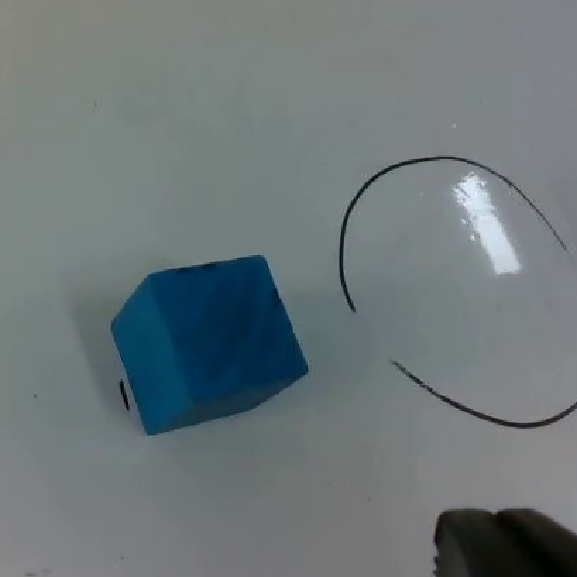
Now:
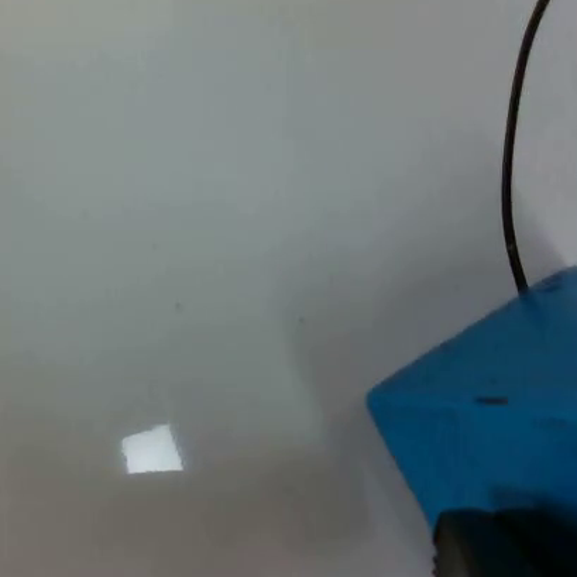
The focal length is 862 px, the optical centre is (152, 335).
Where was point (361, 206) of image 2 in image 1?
[286, 275]
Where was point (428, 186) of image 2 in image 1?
[311, 270]
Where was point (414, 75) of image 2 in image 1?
[302, 232]
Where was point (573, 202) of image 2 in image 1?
[370, 281]
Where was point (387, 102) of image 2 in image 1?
[292, 240]
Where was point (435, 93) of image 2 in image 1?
[311, 239]
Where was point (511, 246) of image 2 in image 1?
[346, 294]
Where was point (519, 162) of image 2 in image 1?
[347, 265]
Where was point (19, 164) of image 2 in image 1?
[162, 251]
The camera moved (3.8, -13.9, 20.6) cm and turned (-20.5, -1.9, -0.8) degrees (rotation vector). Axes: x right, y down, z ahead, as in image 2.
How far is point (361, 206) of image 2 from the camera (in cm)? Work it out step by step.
Same point in image 1: (286, 275)
Lens distortion: small
With the camera's turn undone = (286, 275) rotated by (20.5, 1.9, 0.8) degrees = (333, -57)
Parallax in y = -57 − 206 = -263 px
Pixels from centre = -57 − 335 = -392 px
Depth = (focal length × move down − pixels from centre × move ahead) ÷ parallax = (862 × (-13.9) − (-392) × 20.6) ÷ (-263) = (-11981.8 − (-8075.2)) ÷ (-263) = -3906.6 ÷ (-263) = 14.9 cm
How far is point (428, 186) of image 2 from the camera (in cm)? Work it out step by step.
Same point in image 1: (311, 270)
Lens distortion: small
With the camera's turn undone = (311, 270) rotated by (20.5, 1.9, 0.8) degrees = (362, -62)
Parallax in y = -62 − 186 = -248 px
Pixels from centre = -62 − 335 = -397 px
Depth = (focal length × move down − pixels from centre × move ahead) ÷ parallax = (862 × (-13.9) − (-397) × 20.6) ÷ (-248) = (-11981.8 − (-8178.2)) ÷ (-248) = -3803.6 ÷ (-248) = 15.3 cm
